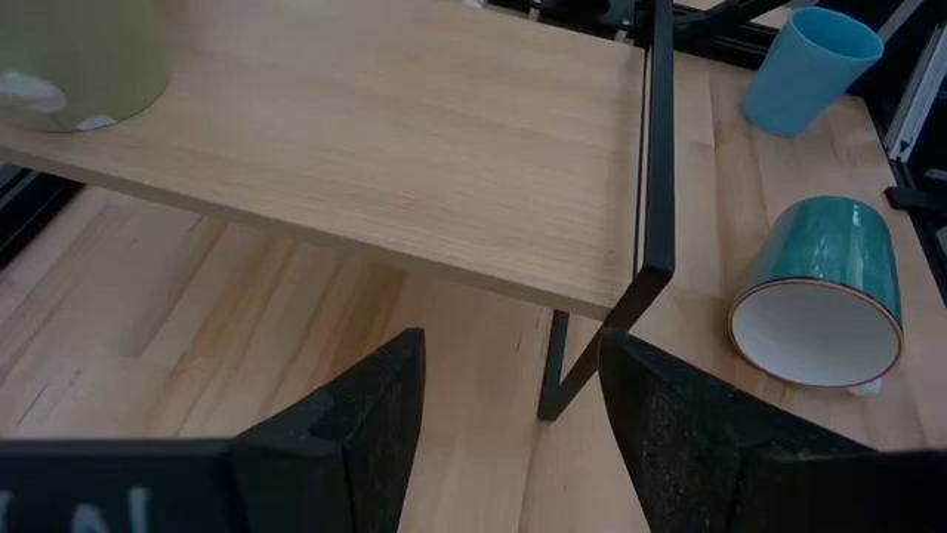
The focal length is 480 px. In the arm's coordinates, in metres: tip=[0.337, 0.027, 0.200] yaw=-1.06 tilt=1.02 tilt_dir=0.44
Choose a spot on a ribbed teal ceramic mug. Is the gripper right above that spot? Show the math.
Ribbed teal ceramic mug: pixel (817, 305)
Spot straight below the gripper: (451, 527)
Error right in the image: about 0.224 m
Error up in the image: about 0.119 m
Image right, in the arm's axes = (cos(yaw), sin(yaw)) = (cos(-1.06), sin(-1.06)) = (0.489, -0.872)
Image up, in the arm's axes = (-sin(yaw), cos(yaw)) = (0.872, 0.489)
Move = error right * image right + error up * image up = 0.224 * (0.489, -0.872) + 0.119 * (0.872, 0.489) = (0.213, -0.137) m
Target = tip + move = (0.337, 0.027) + (0.213, -0.137) = (0.550, -0.110) m
Length of the move = sqrt(0.213^2 + (-0.137)^2) = 0.253 m
Lined up (within 0.02 m)? 0.253 >= 0.02, so no
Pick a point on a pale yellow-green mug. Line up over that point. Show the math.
Pale yellow-green mug: pixel (83, 59)
Spot straight below the gripper: (451, 527)
Error right in the image: about -0.166 m
Error up in the image: about 0.129 m
Image right, in the arm's axes = (cos(yaw), sin(yaw)) = (cos(-1.06), sin(-1.06)) = (0.489, -0.872)
Image up, in the arm's axes = (-sin(yaw), cos(yaw)) = (0.872, 0.489)
Move = error right * image right + error up * image up = -0.166 * (0.489, -0.872) + 0.129 * (0.872, 0.489) = (0.031, 0.208) m
Target = tip + move = (0.337, 0.027) + (0.031, 0.208) = (0.368, 0.235) m
Length of the move = sqrt(0.031^2 + 0.208^2) = 0.210 m
Lined up to begin with (within 0.02 m)? 0.210 >= 0.02, so no
